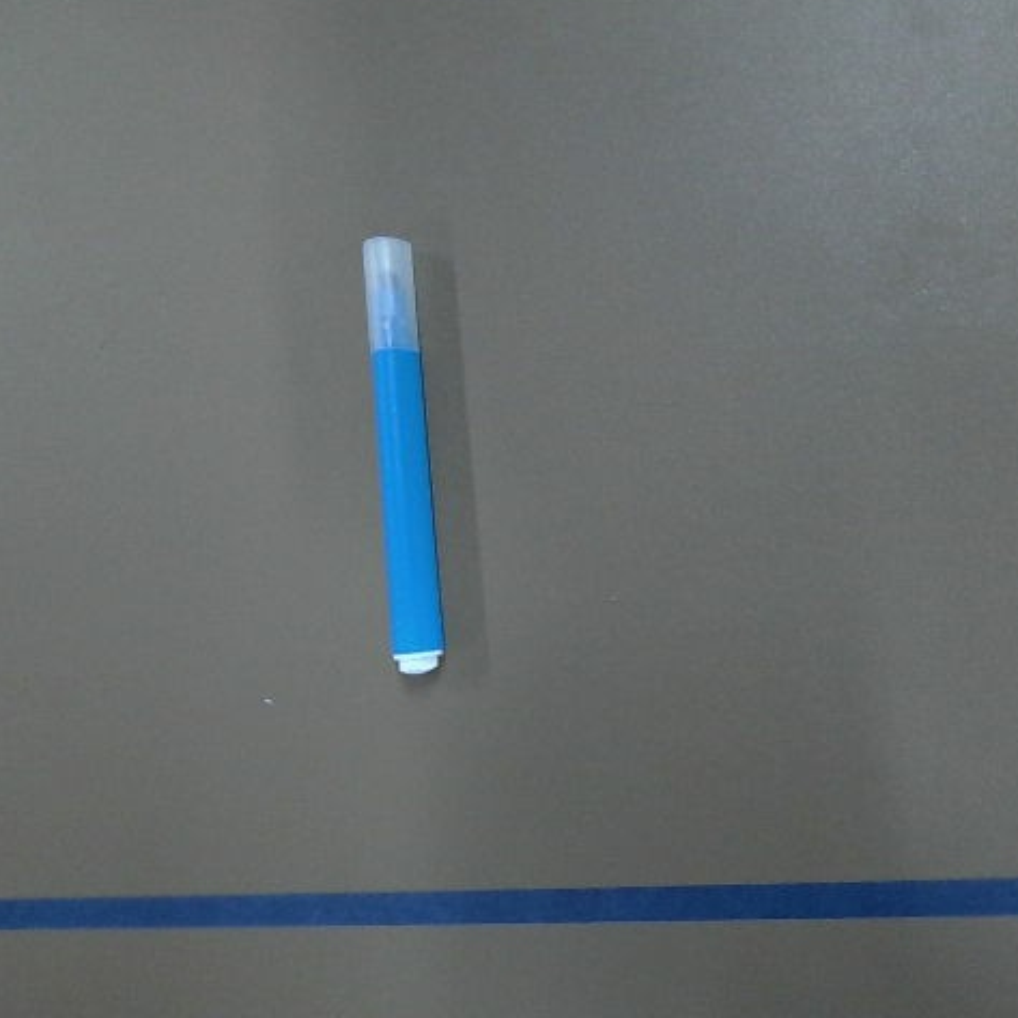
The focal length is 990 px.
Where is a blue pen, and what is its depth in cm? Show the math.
Position in the image: (394, 341)
Opposite edges: (387, 236), (420, 672)
Apparent size = sqrt((420 - 387)**2 + (672 - 236)**2) = 437 px
Actual size ~ 13.5 cm
Depth = focal length * actual size / apparent size = 990 * 13.5 / 437 = 30.6 cm
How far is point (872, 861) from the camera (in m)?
0.28
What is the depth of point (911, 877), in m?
0.28
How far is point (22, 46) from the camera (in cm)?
35.3
